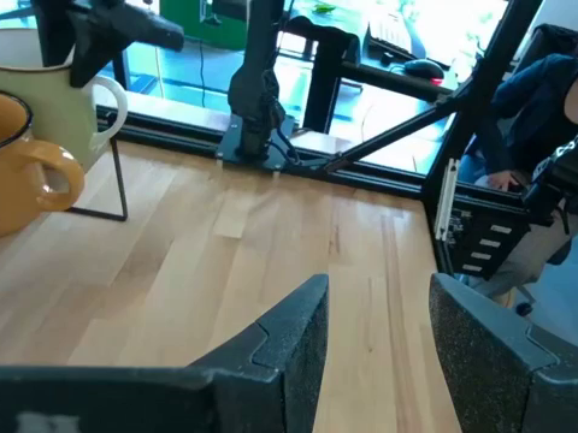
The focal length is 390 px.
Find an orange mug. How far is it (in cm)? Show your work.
Position in the image: (3, 193)
Edge pixels: (18, 99), (18, 229)
Span in the image = 229 - 99 = 130 px
Actual span ~ 11.8 cm
Distance = focal length * actual span / span in the image = 390 * 11.8 / 130 = 35.4 cm
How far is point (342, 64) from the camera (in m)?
1.09
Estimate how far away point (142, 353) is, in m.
0.45
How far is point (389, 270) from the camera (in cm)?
64.7
